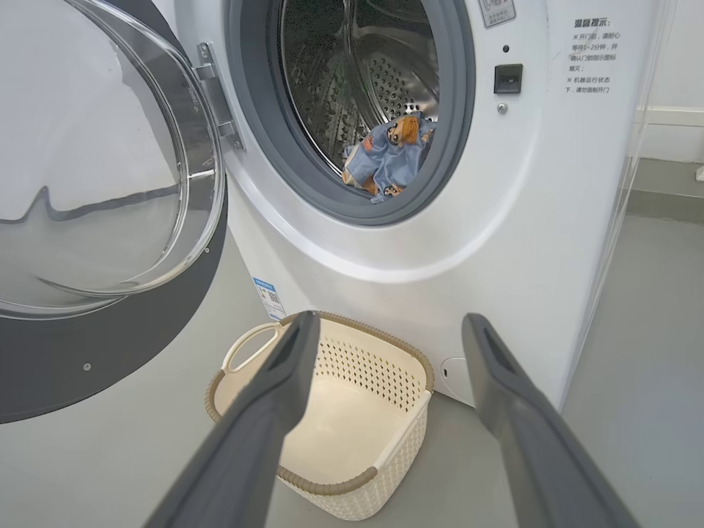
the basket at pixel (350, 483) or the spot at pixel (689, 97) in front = basket at pixel (350, 483)
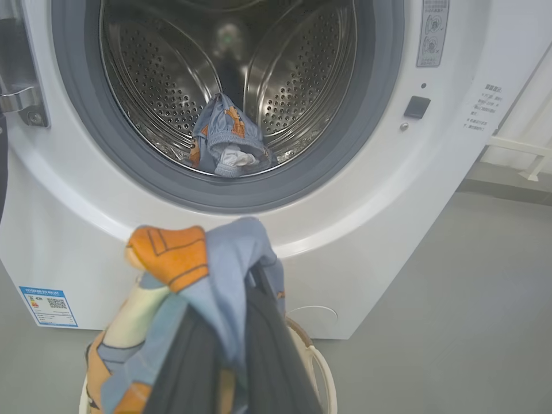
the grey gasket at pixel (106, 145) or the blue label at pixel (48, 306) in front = grey gasket
